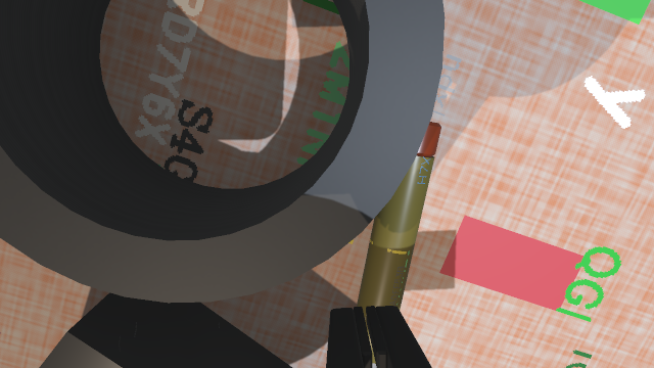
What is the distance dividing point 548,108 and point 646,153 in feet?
0.121

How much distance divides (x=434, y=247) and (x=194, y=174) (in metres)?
0.084

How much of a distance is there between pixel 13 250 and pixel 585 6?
0.650ft

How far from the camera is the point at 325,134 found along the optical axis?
123 millimetres

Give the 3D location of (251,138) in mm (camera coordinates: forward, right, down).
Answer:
(123, -24, -14)

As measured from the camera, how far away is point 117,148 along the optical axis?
0.367 feet

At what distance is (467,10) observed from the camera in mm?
116

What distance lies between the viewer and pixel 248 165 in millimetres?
125

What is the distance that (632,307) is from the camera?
13.8 centimetres

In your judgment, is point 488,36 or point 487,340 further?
point 487,340

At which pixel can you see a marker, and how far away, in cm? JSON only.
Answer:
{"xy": [398, 232], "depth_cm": 11.6}

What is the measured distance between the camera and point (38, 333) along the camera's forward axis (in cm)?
13.6

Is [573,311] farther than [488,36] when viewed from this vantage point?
Yes

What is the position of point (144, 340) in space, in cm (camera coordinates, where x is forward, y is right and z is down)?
(10.5, -4.9, 4.2)

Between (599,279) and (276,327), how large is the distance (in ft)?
0.376

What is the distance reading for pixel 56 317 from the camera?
13.5 centimetres

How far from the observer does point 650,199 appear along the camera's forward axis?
130 mm
